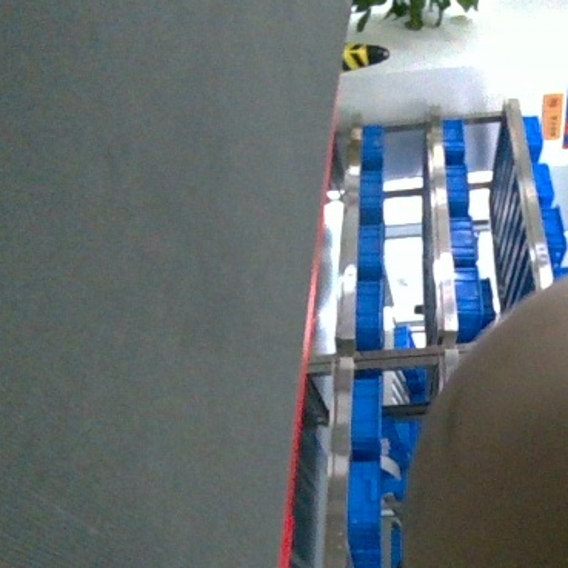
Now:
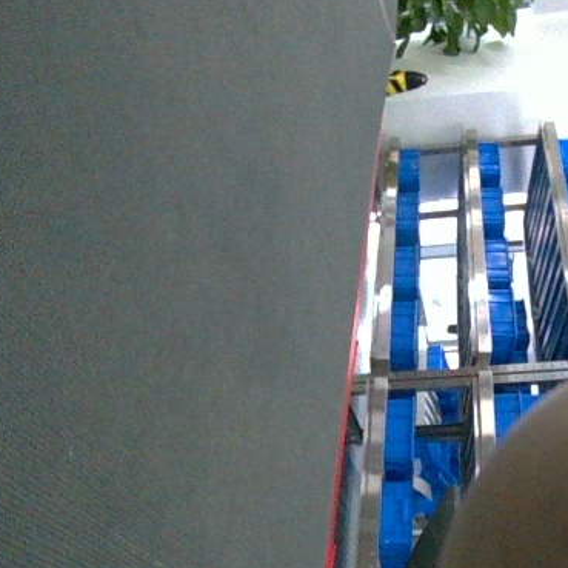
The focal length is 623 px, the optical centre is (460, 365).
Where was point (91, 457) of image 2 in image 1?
[11, 417]
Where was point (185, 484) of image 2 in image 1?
[122, 449]
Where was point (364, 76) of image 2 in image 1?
[317, 40]
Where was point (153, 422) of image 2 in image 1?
[83, 383]
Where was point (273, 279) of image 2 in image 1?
[219, 243]
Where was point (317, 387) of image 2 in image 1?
[271, 357]
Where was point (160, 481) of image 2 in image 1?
[94, 444]
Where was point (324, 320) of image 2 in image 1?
[276, 289]
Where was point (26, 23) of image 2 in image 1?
out of view
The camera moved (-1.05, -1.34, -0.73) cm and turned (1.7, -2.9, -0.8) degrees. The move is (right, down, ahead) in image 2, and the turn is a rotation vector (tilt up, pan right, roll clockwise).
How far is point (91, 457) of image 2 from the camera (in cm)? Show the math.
In image 1: (11, 417)
Lens distortion: small
With the camera's turn undone = (11, 417) rotated by (-1.7, 2.9, 0.8) degrees = (55, 428)
Parallax in x = 55 - 91 = -36 px
Pixels from centre = 55 - 460 = -405 px
Depth = (focal length · move right - pixels from centre · move ahead) / parallax = (623 · (-1.05) - (-405) · (-0.73)) / (-36) = (-654.15 - 295.65) / (-36) = -949.8 / (-36) = 26.4 cm
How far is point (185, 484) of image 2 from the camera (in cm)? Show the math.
In image 1: (122, 449)
Lens distortion: small
With the camera's turn undone = (122, 449) rotated by (-1.7, 2.9, 0.8) degrees = (159, 461)
Parallax in x = 159 - 185 = -26 px
Pixels from centre = 159 - 460 = -301 px
Depth = (focal length · move right - pixels from centre · move ahead) / parallax = (623 · (-1.05) - (-301) · (-0.73)) / (-26) = (-654.15 - 219.73) / (-26) = -873.88 / (-26) = 33.6 cm
